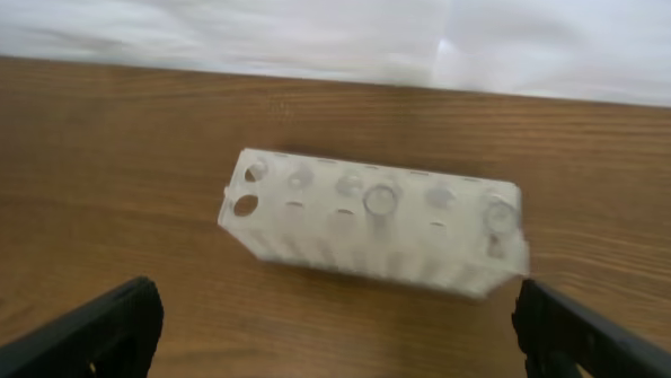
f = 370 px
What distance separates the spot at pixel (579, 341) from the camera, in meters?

Somewhere near 0.073 m.

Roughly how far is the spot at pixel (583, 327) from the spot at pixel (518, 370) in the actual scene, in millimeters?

Roughly 222 mm in a straight line.

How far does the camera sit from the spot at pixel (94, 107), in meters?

The spot at pixel (94, 107) sits about 0.401 m away.

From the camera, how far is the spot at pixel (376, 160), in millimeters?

About 336 mm from the camera.

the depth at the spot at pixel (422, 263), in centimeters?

I'd estimate 23.7 cm.

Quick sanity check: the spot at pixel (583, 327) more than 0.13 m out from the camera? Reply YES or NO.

NO.

